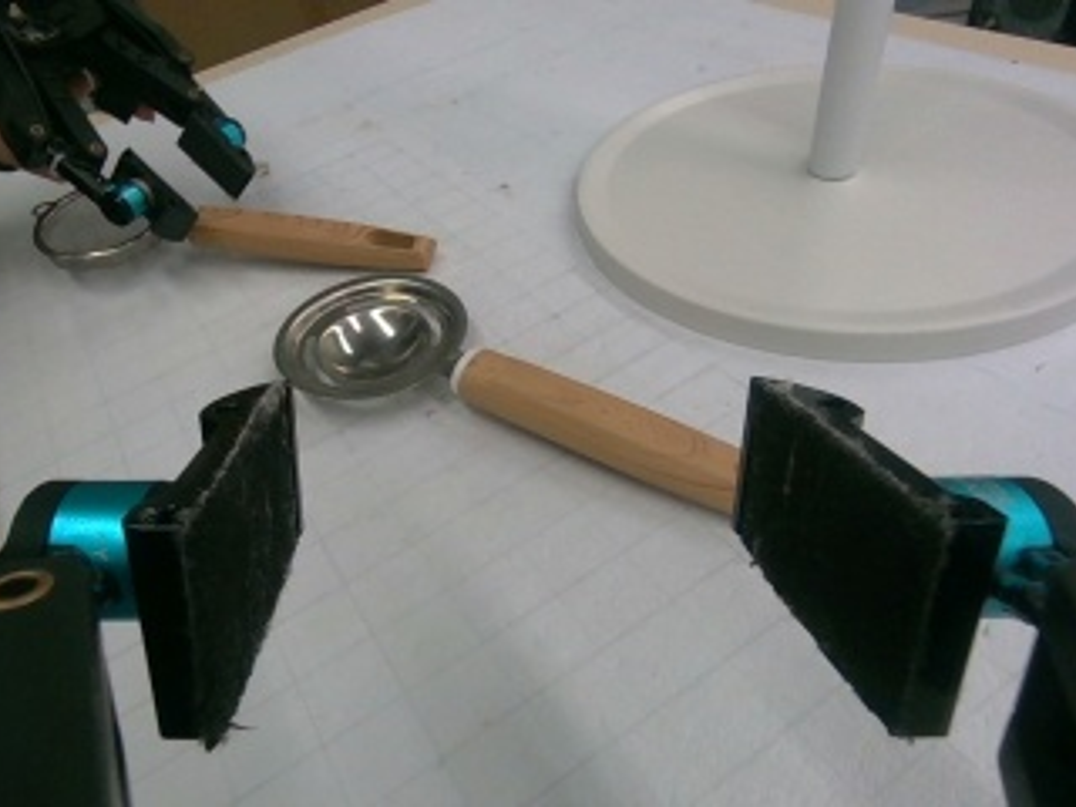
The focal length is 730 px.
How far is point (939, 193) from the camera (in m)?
0.276
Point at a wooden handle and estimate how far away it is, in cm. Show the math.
Pixel: (667, 455)
Opposite edges: (588, 455), (611, 399)
Span in the image = sqrt((611 - 588)^2 + (455 - 399)^2) = 61 px
Physical span: about 1.8 cm
Distance = focal length * physical span / span in the image = 730 * 1.8 / 61 = 21.5 cm
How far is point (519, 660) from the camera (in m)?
0.188
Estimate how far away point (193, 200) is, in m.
0.414
